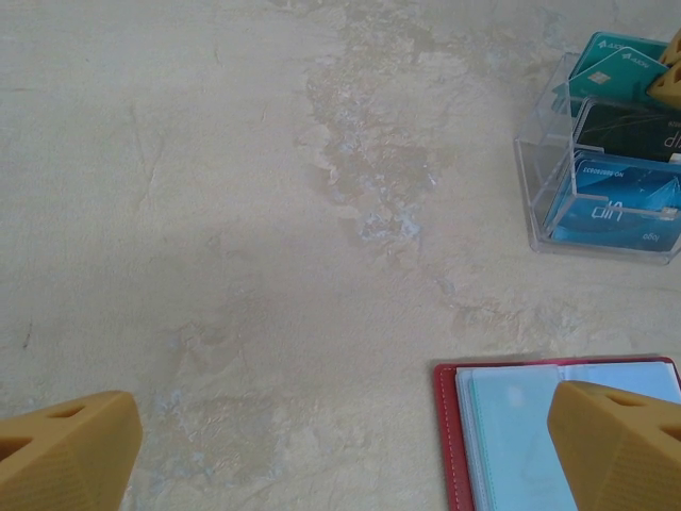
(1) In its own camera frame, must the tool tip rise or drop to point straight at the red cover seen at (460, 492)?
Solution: down
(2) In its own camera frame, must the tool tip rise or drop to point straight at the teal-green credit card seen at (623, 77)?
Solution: up
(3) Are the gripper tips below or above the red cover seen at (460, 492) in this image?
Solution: Above.
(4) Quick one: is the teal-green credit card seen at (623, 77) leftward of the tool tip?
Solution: No.
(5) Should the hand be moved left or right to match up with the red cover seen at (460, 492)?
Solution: right
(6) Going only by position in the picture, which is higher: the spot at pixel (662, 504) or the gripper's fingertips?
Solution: The gripper's fingertips.
